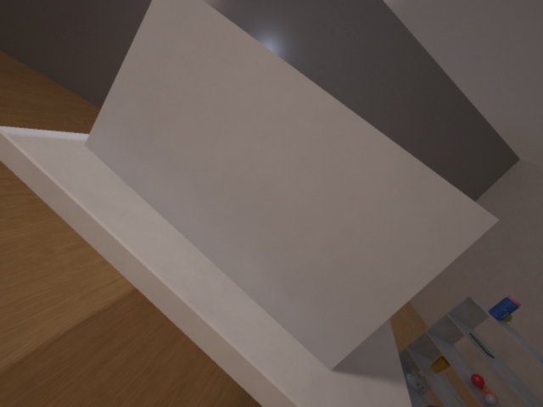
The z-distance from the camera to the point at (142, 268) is 255 mm.
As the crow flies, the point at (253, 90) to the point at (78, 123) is 2633 mm.
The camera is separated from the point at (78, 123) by 2286 mm.
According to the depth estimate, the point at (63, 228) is 1366 mm from the camera.
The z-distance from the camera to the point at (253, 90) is 274 mm.
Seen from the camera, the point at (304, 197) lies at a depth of 275 mm.
